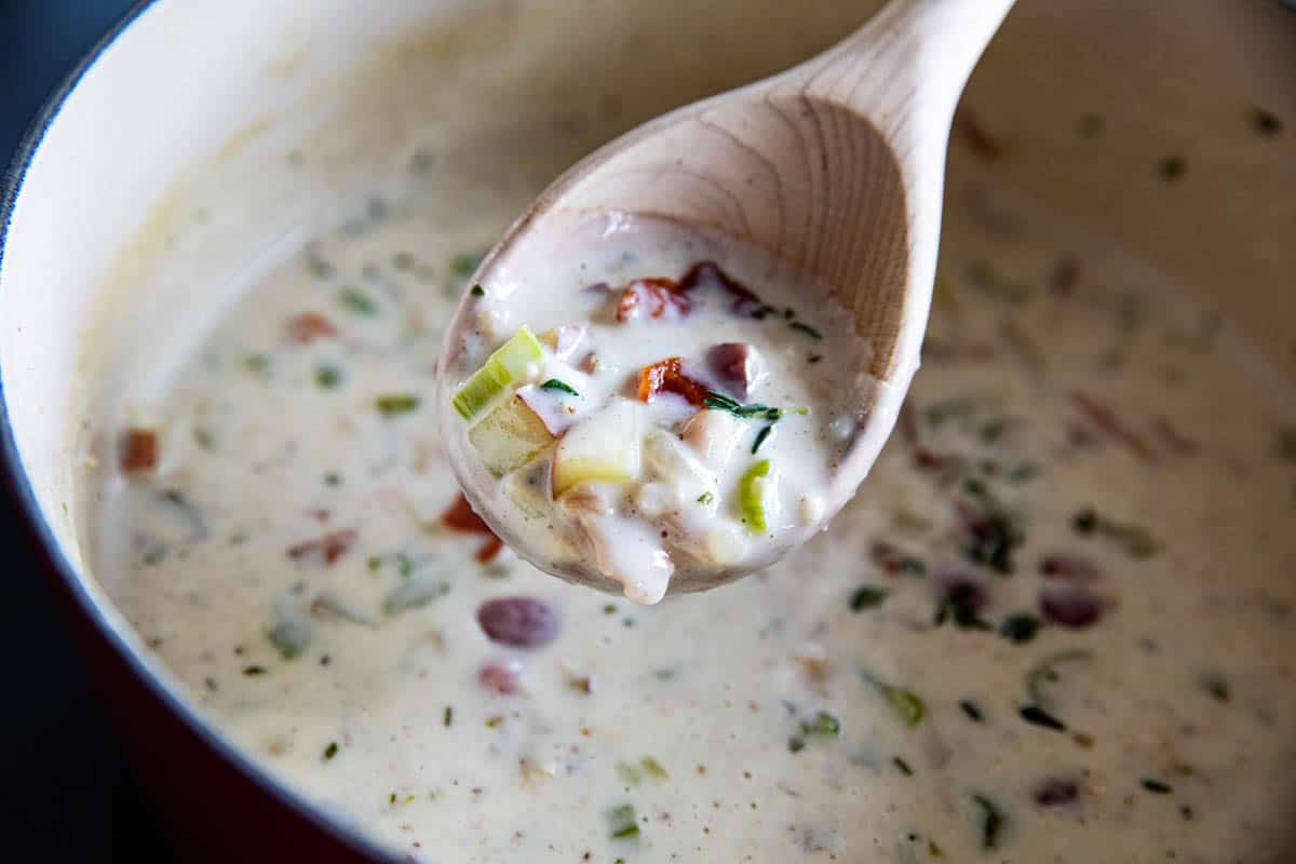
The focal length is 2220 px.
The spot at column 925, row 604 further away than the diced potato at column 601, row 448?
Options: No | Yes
Yes
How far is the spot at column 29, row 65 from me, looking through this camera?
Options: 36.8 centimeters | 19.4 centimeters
36.8 centimeters
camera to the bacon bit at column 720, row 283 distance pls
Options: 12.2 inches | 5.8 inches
12.2 inches
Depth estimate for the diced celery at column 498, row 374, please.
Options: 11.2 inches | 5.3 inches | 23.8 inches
11.2 inches
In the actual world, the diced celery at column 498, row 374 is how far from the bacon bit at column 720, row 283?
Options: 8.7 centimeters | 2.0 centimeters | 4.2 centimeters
4.2 centimeters
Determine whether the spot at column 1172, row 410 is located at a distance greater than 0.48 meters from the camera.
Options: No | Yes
No
